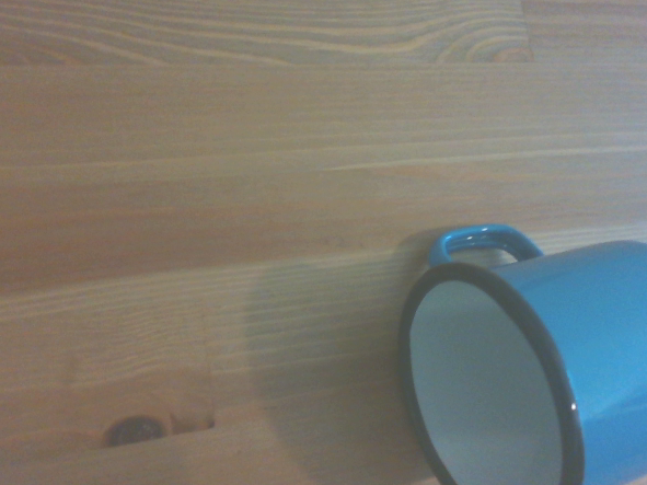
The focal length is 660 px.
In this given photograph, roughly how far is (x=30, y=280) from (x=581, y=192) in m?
0.23

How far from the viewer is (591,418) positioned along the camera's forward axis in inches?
7.03

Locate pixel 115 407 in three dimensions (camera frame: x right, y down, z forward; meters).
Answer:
(-0.071, 0.057, 0.227)

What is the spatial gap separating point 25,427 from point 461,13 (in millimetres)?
248

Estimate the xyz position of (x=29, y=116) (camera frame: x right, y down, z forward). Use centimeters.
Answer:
(-10.6, -4.5, 24.2)

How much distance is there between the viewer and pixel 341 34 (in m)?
0.29

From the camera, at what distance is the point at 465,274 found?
0.21 metres

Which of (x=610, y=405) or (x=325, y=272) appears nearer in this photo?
(x=610, y=405)

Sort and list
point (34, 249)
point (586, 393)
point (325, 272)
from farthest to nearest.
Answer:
point (325, 272) → point (34, 249) → point (586, 393)

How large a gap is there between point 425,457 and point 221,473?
0.07 m

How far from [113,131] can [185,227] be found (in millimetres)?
44

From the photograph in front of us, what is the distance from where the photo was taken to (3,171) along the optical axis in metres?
0.23

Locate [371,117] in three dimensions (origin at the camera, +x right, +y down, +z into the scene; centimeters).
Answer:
(2.0, -5.3, 28.2)

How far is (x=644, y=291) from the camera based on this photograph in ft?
0.66

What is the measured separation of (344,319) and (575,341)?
0.10m

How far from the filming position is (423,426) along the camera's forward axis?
24.3 centimetres

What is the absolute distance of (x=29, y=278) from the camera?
22.9 cm

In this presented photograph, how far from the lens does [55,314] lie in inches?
9.01

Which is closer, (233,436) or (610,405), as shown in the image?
(610,405)

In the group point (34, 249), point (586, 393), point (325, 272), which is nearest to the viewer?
point (586, 393)

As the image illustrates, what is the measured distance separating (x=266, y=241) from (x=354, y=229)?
0.04m

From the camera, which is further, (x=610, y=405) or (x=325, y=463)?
(x=325, y=463)

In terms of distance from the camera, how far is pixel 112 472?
0.22 meters
